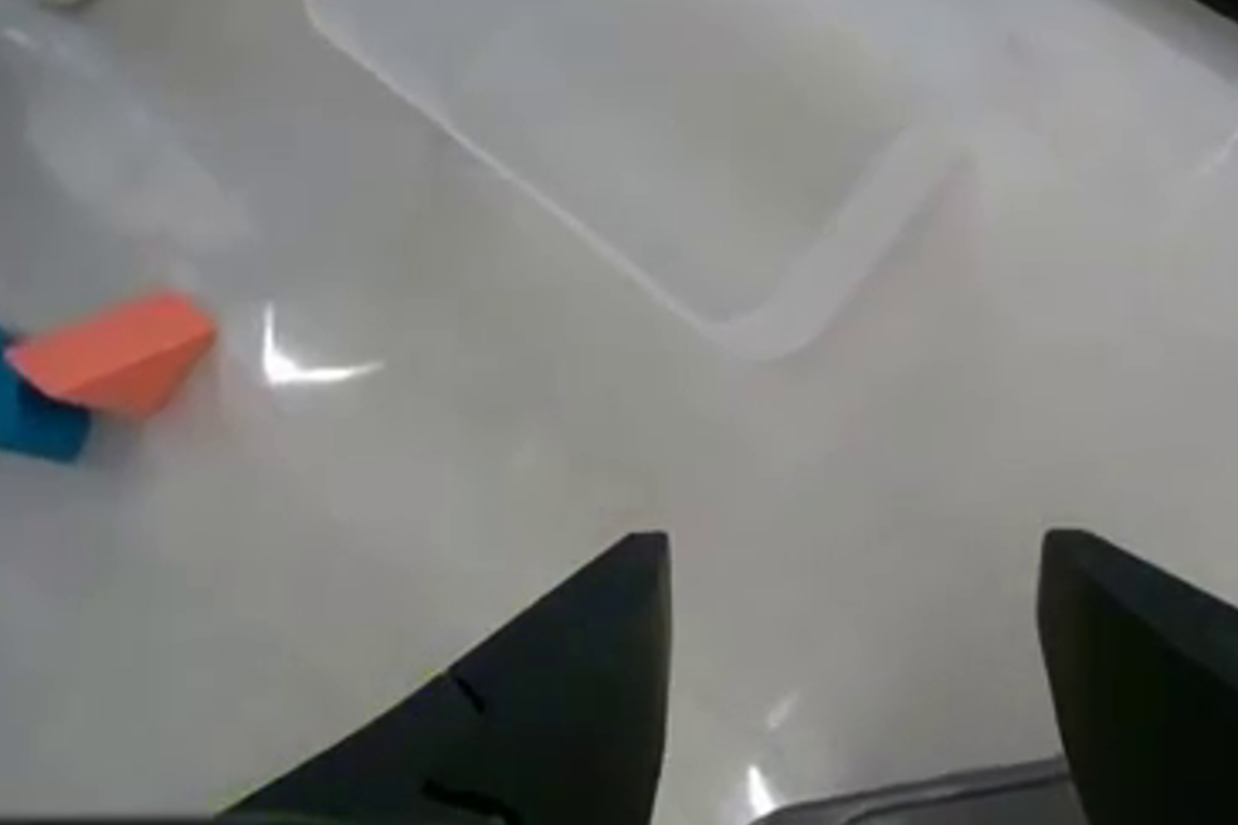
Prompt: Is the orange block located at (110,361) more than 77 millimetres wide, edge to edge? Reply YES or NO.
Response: NO

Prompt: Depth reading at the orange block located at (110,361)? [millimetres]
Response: 359 millimetres

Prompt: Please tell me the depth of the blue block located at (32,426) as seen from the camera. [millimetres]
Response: 367 millimetres

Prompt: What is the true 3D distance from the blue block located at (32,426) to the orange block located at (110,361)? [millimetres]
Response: 38 millimetres

